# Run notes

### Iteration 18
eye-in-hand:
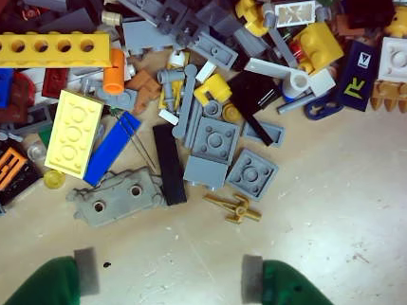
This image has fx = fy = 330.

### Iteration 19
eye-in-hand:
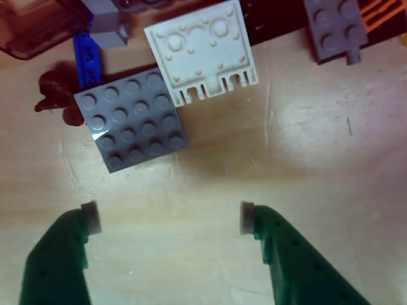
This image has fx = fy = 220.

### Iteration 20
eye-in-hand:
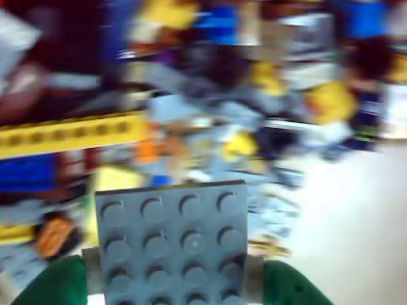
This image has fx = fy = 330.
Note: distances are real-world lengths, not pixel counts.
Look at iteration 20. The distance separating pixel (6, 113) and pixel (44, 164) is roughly 3.1 cm.
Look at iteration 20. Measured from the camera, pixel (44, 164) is 17.2 cm away.
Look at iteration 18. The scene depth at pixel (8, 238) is 18.6 cm.
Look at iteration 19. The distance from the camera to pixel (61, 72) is 12.6 cm.
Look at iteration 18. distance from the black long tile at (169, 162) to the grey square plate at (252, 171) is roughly 4.6 cm
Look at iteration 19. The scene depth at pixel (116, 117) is 12.3 cm.
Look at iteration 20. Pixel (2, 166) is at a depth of 17.1 cm.
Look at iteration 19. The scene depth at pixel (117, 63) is 12.4 cm.
